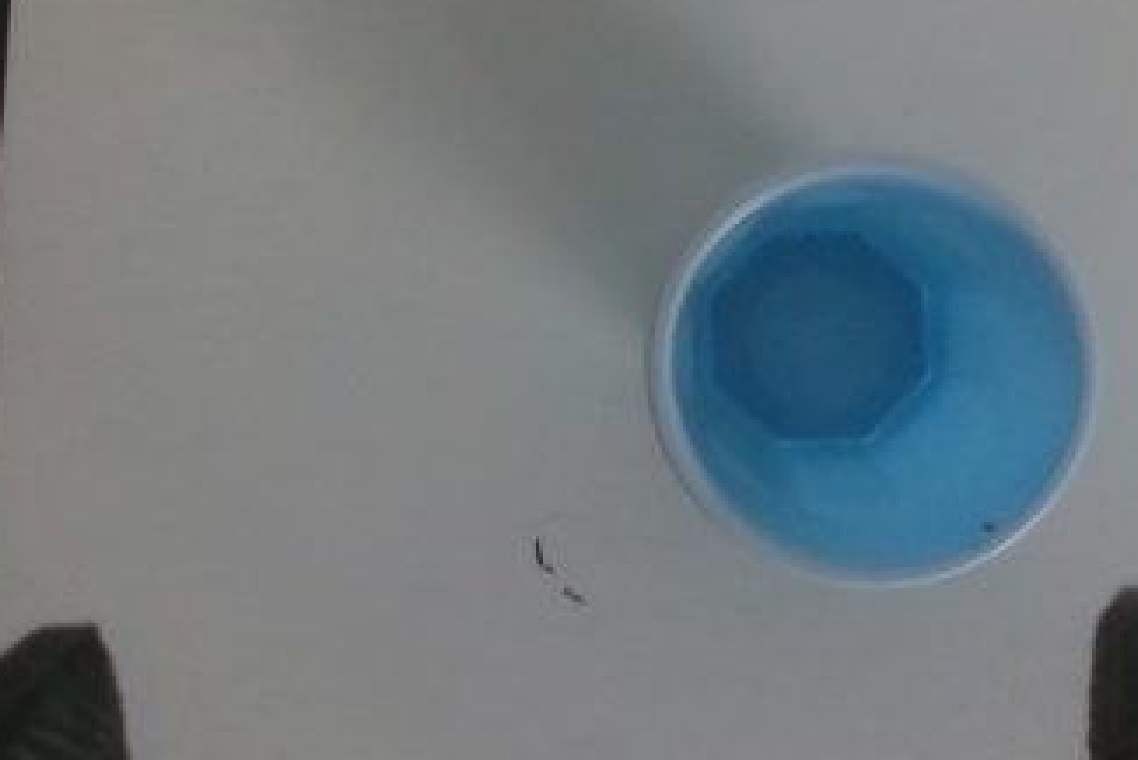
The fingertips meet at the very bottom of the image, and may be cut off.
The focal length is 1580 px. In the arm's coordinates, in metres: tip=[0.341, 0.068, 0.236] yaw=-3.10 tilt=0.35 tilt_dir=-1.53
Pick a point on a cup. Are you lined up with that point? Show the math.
Cup: pixel (873, 376)
Going straight down, the gripper lands at: (594, 460)
Offset right in the picture ≈ 0.059 m
Offset up in the picture ≈ 0.017 m
Picture right, in the arm's axes = (cos(yaw), sin(yaw)) = (cos(-3.10), sin(-3.10)) = (-0.999, -0.042)
Picture up, in the arm's axes = (-sin(yaw), cos(yaw)) = (0.042, -0.999)
Move = offset right × picture right + offset up × picture up = 0.059 × (-0.999, -0.042) + 0.017 × (0.042, -0.999) = (-0.058, -0.019) m
Target = tip + move = (0.341, 0.068) + (-0.058, -0.019) = (0.283, 0.049) m
Length of the move = √((-0.058)² + (-0.019)²) = 0.061 m
Lined up (within 0.02 m)? 0.061 ≥ 0.02, so no
